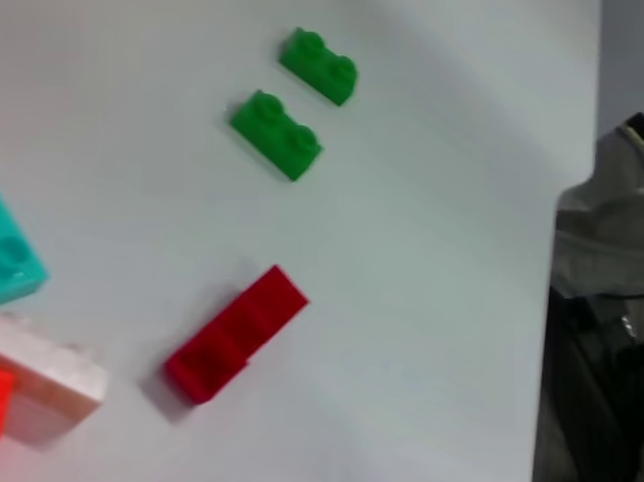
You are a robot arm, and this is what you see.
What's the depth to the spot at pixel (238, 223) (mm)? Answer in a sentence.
The camera sees the spot at pixel (238, 223) at a depth of 261 millimeters.

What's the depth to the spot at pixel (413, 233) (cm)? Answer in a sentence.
From where the picture was taken, the spot at pixel (413, 233) is about 31.6 centimeters away.

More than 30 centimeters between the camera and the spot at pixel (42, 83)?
nope

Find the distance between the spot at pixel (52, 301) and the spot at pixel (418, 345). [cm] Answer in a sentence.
The distance of the spot at pixel (52, 301) from the spot at pixel (418, 345) is about 13.2 centimeters.

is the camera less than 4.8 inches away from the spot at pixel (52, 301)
nope

